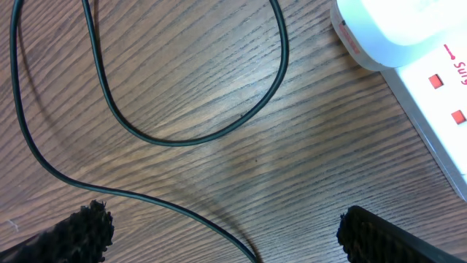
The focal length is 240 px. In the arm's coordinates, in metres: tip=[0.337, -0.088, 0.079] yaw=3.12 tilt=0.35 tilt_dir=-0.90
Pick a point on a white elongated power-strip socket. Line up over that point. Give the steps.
White elongated power-strip socket: pixel (435, 106)
Where the gripper would land: (258, 158)
Error right in the image ≈ 0.097 m
Error up in the image ≈ 0.042 m
Image right, in the arm's axes = (cos(yaw), sin(yaw)) = (cos(3.12), sin(3.12)) = (-1.000, 0.022)
Image up, in the arm's axes = (-sin(yaw), cos(yaw)) = (-0.022, -1.000)
Move = error right × image right + error up × image up = 0.097 × (-1.000, 0.022) + 0.042 × (-0.022, -1.000) = (-0.098, -0.040) m
New position = tip + move = (0.337, -0.088) + (-0.098, -0.040) = (0.239, -0.128) m
Length of the move = √((-0.098)² + (-0.040)²) = 0.106 m
Lined up before the move (within 0.02 m)? 0.106 ≥ 0.02, so no
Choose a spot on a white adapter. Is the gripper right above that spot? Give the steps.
White adapter: pixel (412, 47)
Where the gripper would land: (258, 158)
Error right in the image ≈ 0.070 m
Error up in the image ≈ 0.068 m
Image right, in the arm's axes = (cos(yaw), sin(yaw)) = (cos(3.12), sin(3.12)) = (-1.000, 0.022)
Image up, in the arm's axes = (-sin(yaw), cos(yaw)) = (-0.022, -1.000)
Move = error right × image right + error up × image up = 0.070 × (-1.000, 0.022) + 0.068 × (-0.022, -1.000) = (-0.071, -0.066) m
New position = tip + move = (0.337, -0.088) + (-0.071, -0.066) = (0.266, -0.154) m
Length of the move = √((-0.071)² + (-0.066)²) = 0.097 m
Lined up (within 0.02 m)? 0.097 ≥ 0.02, so no
